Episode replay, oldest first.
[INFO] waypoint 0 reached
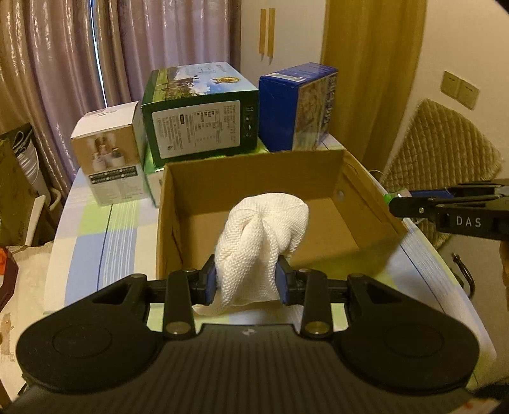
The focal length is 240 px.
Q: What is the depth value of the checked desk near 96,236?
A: ~0.418 metres
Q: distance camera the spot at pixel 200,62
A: ~1.228 metres
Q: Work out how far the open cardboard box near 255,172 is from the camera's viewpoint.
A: ~0.424 metres
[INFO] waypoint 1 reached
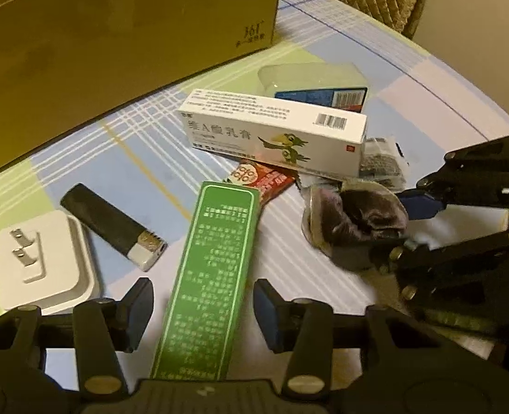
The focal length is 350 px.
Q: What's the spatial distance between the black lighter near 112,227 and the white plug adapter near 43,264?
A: ~0.054 metres
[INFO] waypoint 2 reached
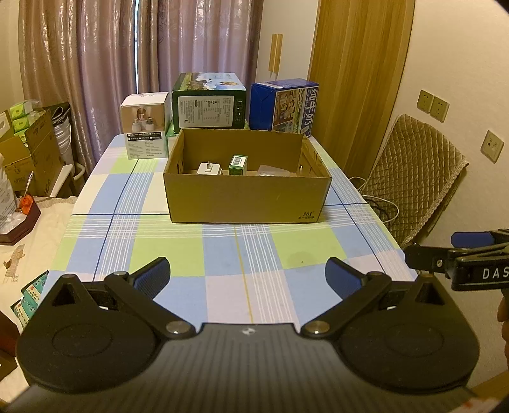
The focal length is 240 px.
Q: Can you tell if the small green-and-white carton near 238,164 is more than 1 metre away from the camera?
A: no
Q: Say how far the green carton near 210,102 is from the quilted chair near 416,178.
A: ~0.862 metres
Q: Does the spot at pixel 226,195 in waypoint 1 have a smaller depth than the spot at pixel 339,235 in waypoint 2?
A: yes
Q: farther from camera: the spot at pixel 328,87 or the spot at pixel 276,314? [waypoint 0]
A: the spot at pixel 328,87
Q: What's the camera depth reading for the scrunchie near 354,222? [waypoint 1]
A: ~0.197 metres
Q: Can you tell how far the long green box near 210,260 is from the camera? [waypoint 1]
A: ~0.150 metres
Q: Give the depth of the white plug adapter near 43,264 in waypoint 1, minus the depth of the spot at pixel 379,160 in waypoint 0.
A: -0.844 metres
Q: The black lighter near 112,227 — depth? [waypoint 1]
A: ~0.208 metres
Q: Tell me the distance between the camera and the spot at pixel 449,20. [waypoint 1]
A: ~0.705 metres
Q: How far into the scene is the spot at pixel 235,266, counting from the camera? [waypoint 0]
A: ~0.125 metres
